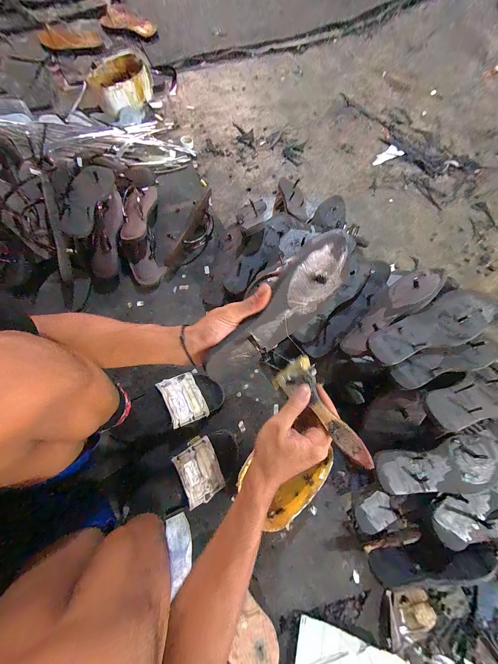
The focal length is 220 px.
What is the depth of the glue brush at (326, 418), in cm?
27.9
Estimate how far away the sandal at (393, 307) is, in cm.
46.5
